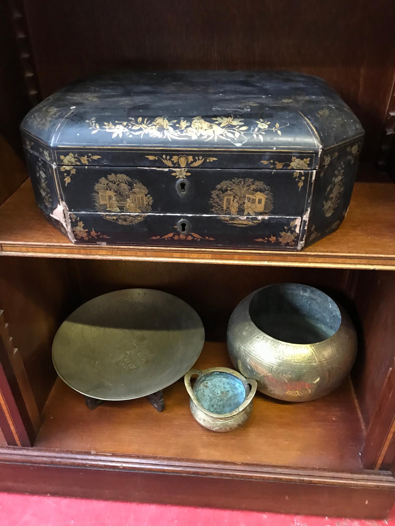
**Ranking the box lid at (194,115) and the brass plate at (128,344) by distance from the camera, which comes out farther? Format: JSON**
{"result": "brass plate"}

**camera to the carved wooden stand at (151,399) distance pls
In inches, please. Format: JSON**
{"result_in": 33.6}

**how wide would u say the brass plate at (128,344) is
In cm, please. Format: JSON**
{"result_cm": 15.4}

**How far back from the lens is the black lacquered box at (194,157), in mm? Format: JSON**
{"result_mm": 607}

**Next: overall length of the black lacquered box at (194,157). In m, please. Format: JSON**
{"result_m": 0.331}

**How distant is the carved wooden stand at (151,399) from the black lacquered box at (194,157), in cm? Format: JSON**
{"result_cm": 38.4}

